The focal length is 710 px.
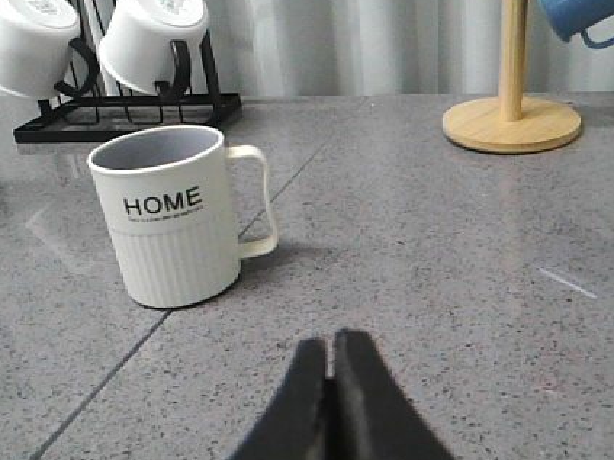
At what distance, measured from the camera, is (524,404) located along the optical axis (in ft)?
1.126

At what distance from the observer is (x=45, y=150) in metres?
0.772

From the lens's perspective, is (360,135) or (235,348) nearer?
(235,348)

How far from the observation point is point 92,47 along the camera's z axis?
2.566ft

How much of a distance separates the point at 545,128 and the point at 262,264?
1.003 feet

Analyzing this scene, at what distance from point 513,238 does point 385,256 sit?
88mm

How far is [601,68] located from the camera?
750mm

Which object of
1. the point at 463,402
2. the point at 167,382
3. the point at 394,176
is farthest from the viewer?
the point at 394,176

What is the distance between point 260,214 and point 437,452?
493 mm

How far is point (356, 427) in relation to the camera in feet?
0.283

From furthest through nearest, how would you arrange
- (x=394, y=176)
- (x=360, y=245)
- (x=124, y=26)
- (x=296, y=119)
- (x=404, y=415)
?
(x=296, y=119) → (x=124, y=26) → (x=394, y=176) → (x=360, y=245) → (x=404, y=415)

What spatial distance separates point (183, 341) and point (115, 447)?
8.3cm

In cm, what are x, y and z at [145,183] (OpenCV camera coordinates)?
(-9.2, -2.7, 41.2)

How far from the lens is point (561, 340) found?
1.253 feet

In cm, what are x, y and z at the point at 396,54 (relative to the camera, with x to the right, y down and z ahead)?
(10.4, -20.2, 81.1)

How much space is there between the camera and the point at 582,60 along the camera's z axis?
0.754 metres

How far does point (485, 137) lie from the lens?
62.8 cm

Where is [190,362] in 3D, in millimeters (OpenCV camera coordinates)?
(-64, 73, 405)

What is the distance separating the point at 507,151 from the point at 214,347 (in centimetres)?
33.2

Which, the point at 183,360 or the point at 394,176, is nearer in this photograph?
the point at 183,360

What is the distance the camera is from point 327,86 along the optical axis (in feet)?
2.879

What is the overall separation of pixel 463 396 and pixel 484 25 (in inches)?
20.61

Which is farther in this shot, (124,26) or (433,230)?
(124,26)
